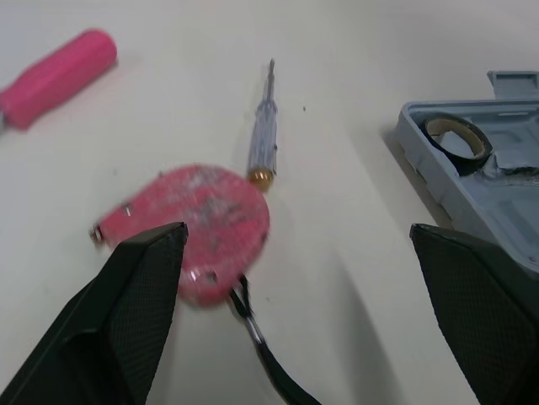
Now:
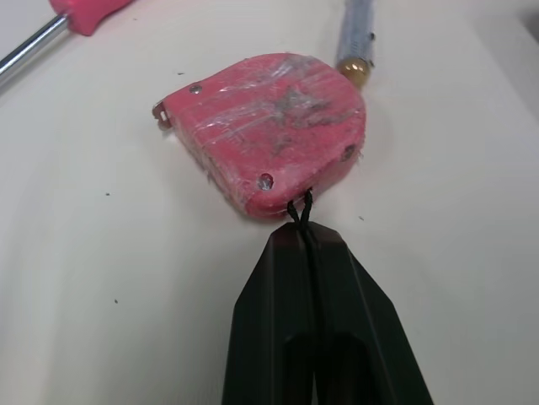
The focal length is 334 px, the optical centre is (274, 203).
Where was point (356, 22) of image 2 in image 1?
[263, 135]
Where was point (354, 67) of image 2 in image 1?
[261, 175]
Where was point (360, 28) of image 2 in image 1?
[265, 140]
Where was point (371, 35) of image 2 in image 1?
[274, 146]
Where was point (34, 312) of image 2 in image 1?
out of view
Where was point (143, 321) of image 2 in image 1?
out of view
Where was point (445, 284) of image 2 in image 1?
[331, 347]
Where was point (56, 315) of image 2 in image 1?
out of view
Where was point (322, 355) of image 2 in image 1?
out of view
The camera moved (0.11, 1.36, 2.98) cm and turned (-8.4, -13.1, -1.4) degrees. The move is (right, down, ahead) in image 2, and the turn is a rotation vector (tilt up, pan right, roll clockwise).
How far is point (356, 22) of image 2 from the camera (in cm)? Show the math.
Match in image 1: (263, 135)
Lens distortion: small
Without the rotation = (263, 135) rotated by (8.4, 13.1, 1.4) degrees = (344, 81)
Parallax in y = 81 - 22 = 59 px
Pixels from centre = 81 - 203 = -122 px
Depth = (focal length * move down - pixels from centre * move ahead) / parallax = (334 * 1.36 - (-122) * 2.98) / 59 = (454.24 - (-363.56)) / 59 = 817.8 / 59 = 13.9 cm
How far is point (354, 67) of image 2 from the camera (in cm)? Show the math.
Match in image 1: (261, 175)
Lens distortion: small
Without the rotation = (261, 175) rotated by (8.4, 13.1, 1.4) degrees = (340, 124)
Parallax in y = 124 - 67 = 57 px
Pixels from centre = 124 - 203 = -79 px
Depth = (focal length * move down - pixels from centre * move ahead) / parallax = (334 * 1.36 - (-79) * 2.98) / 57 = (454.24 - (-235.42)) / 57 = 689.66 / 57 = 12.1 cm
